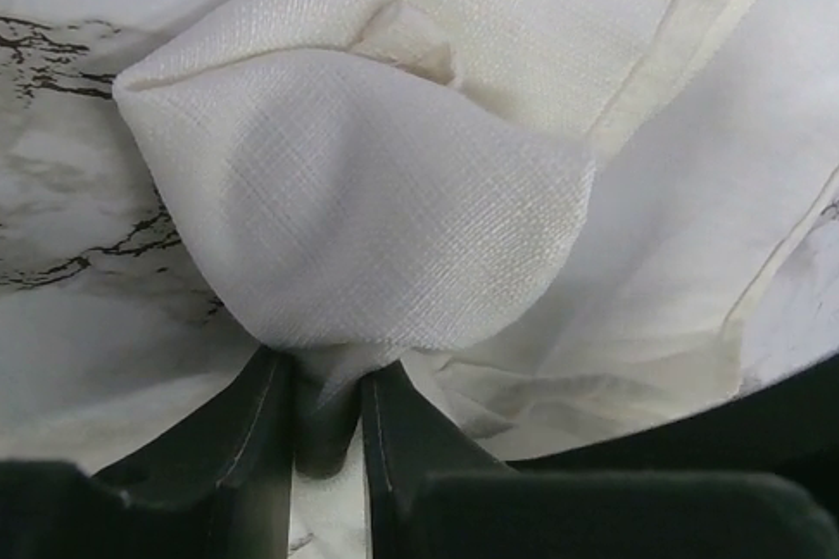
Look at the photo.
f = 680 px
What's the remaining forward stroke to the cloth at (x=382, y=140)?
about 0.8 cm
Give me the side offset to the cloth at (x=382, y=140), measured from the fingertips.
1.0 cm to the right
